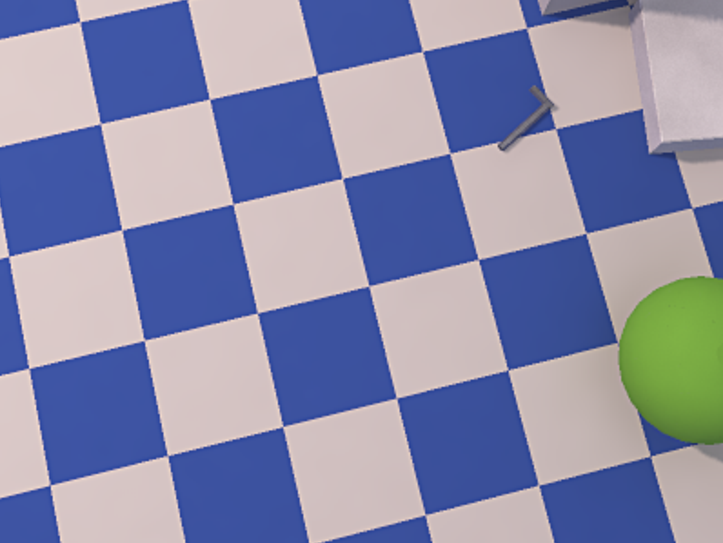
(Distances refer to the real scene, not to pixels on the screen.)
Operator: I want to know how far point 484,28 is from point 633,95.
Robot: About 84 mm
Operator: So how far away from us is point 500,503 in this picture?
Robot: About 511 mm
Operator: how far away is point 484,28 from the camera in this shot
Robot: About 545 mm
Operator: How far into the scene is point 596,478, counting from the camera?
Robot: About 513 mm
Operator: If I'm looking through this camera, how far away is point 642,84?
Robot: About 535 mm
